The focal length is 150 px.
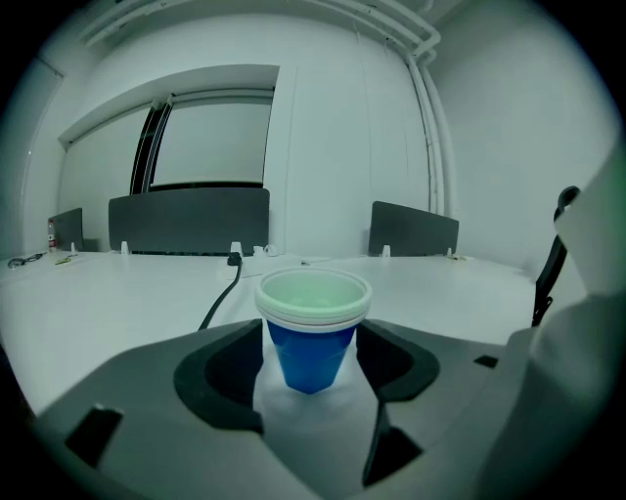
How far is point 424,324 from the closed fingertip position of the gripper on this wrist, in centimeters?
16.0

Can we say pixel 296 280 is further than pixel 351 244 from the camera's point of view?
No

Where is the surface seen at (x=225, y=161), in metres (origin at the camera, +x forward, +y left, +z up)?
(0.654, 0.468, 0.475)

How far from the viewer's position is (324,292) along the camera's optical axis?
0.336ft

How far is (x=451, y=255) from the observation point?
0.77m

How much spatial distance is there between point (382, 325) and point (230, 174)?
0.89m

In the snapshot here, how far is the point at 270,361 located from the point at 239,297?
0.14 m

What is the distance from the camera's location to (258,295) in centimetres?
7.5

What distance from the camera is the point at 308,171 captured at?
1.983 feet

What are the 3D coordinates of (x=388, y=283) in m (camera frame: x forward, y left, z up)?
(0.322, -0.178, -0.079)

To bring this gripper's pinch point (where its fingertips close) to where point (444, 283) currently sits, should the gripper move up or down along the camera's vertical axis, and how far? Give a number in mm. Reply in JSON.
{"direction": "down", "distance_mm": 35}

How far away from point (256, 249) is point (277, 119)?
1.927 feet

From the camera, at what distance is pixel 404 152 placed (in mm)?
738

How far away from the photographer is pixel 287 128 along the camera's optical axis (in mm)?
539

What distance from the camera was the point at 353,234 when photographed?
2.319ft

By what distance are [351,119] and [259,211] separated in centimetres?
69.3

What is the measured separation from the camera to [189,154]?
58.8 centimetres

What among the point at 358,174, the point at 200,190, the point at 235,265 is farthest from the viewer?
the point at 358,174

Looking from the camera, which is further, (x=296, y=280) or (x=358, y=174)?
(x=358, y=174)

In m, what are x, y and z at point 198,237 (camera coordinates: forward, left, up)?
(0.455, 0.414, 0.045)

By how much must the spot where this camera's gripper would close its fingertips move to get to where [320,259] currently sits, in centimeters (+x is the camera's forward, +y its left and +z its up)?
(45.1, -2.0, 1.9)

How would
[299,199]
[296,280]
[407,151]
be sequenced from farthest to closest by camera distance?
1. [407,151]
2. [299,199]
3. [296,280]

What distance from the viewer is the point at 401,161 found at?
0.74m

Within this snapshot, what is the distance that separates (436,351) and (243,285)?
0.977ft

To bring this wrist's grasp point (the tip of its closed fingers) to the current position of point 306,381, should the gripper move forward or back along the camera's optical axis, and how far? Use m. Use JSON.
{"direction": "back", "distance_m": 0.030}

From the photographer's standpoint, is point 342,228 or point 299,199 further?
point 342,228
